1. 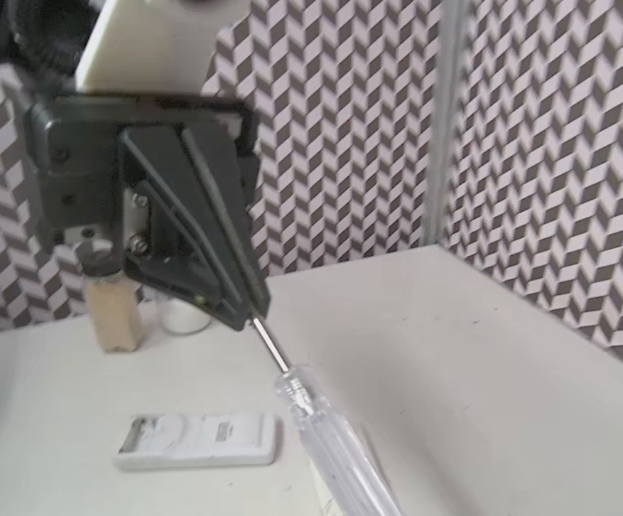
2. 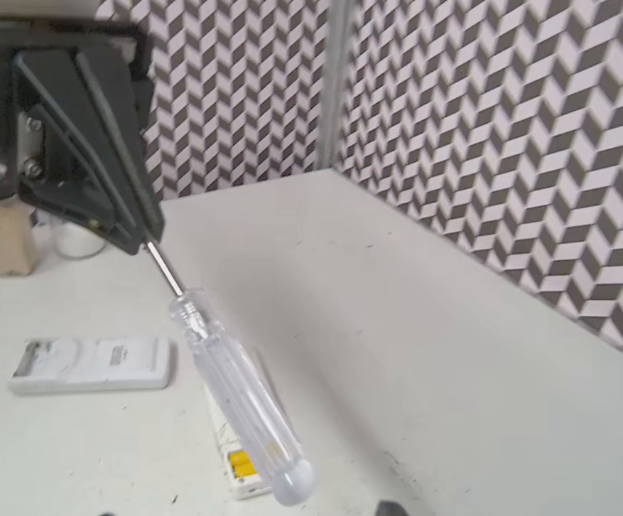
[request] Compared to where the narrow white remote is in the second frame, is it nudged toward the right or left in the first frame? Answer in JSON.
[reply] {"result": "right"}
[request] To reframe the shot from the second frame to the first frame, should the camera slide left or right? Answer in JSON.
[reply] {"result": "left"}
